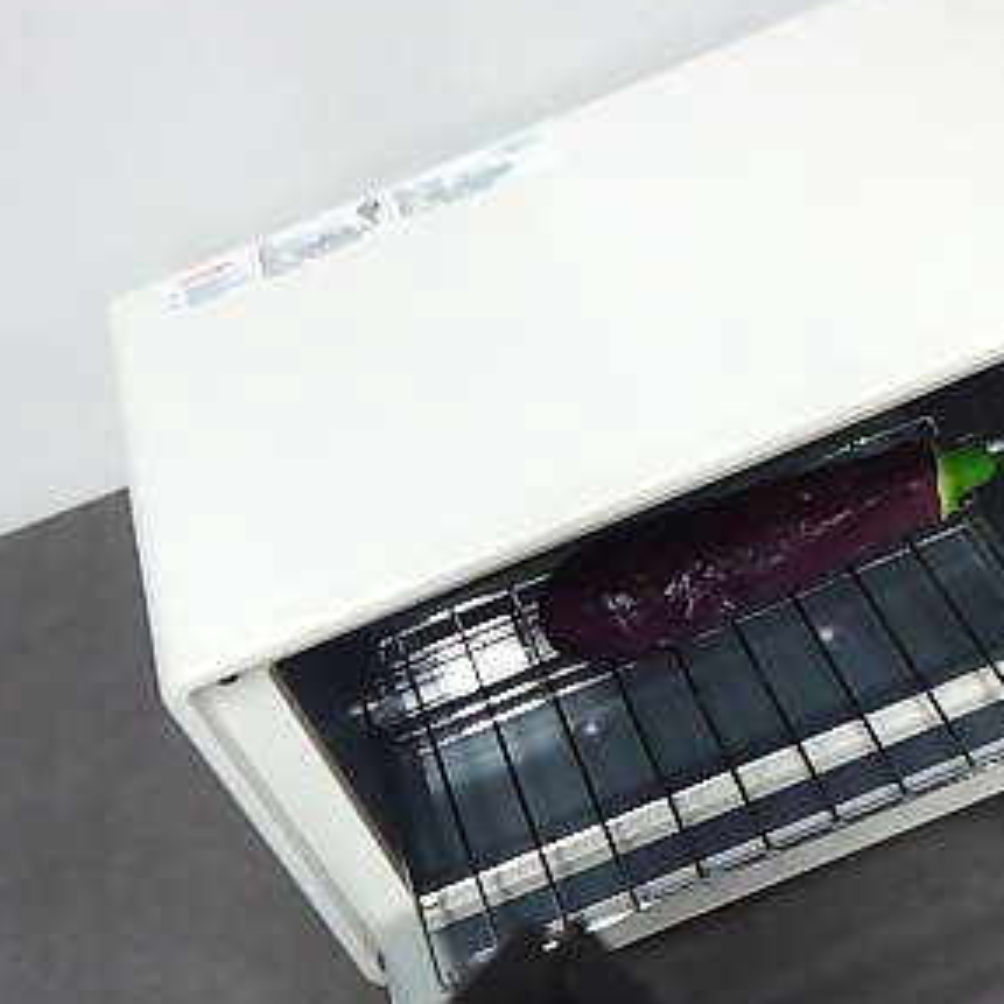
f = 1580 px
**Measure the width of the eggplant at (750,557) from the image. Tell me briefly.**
Maybe 39mm.

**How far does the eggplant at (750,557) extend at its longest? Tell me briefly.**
Roughly 170mm.

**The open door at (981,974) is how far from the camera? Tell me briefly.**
The camera is 543mm from the open door at (981,974).

